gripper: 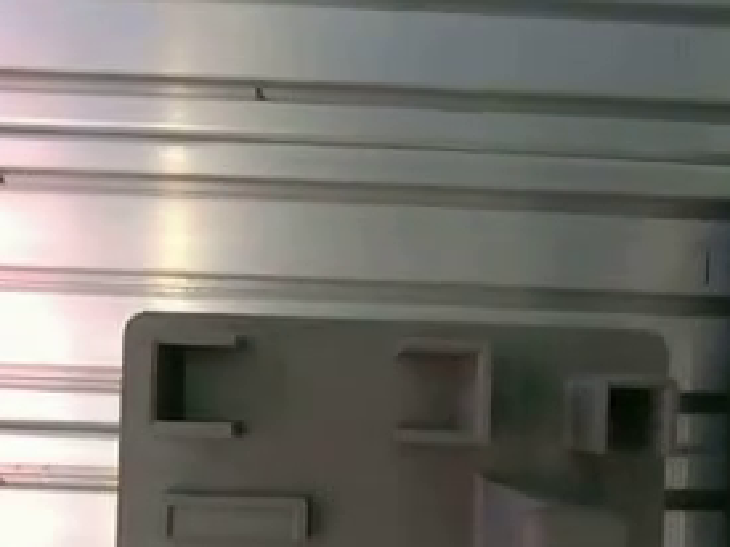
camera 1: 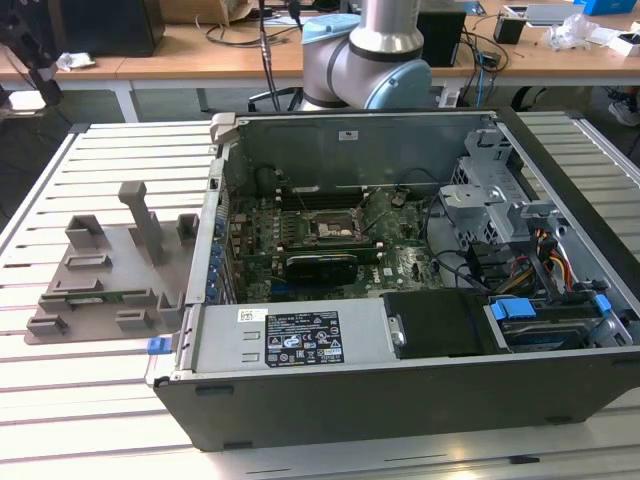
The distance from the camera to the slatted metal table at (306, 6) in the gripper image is 44.1 cm.
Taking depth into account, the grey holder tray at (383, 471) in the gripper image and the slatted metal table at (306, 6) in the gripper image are 19.1 cm apart.
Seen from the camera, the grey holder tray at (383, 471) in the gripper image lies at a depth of 41.3 cm.
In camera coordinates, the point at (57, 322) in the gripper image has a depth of 42.1 cm.
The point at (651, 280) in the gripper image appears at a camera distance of 43.4 cm.
